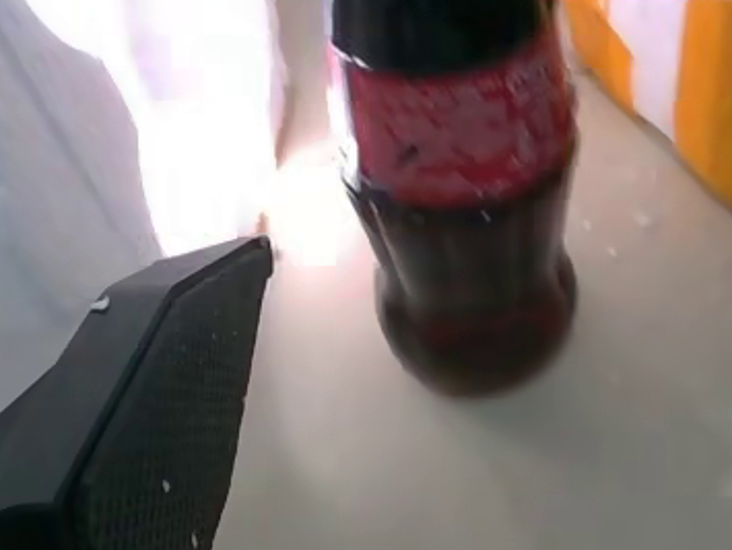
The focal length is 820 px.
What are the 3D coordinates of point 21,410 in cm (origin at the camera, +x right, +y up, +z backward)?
(-2.7, -1.1, -6.8)

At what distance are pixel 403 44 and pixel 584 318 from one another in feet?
0.394

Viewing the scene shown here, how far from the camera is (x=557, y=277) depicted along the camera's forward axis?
0.745 ft

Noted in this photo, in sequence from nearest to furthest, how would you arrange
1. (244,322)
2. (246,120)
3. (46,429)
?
(46,429) → (244,322) → (246,120)

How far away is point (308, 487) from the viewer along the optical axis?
9.01 inches

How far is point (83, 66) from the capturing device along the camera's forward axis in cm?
18.8

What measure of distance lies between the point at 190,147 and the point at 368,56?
99 mm

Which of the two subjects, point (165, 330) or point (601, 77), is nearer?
point (165, 330)

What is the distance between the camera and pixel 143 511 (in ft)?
0.230

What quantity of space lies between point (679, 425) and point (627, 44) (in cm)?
13.2

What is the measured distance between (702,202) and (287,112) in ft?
0.553

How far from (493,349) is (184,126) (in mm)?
112

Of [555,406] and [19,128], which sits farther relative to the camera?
[555,406]

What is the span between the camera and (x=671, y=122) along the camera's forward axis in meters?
0.264

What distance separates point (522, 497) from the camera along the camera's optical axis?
8.41 inches

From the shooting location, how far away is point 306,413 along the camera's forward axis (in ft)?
0.801

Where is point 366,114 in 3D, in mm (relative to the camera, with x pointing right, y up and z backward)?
(0, 35, -174)

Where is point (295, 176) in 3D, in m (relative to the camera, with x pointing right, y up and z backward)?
(-0.026, 0.038, -0.312)

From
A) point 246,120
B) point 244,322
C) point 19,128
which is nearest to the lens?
point 244,322

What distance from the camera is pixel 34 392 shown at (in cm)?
7.0

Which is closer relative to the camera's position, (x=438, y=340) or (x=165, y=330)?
(x=165, y=330)

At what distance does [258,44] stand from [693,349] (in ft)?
0.623

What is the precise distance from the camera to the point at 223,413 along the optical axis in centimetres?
8.7
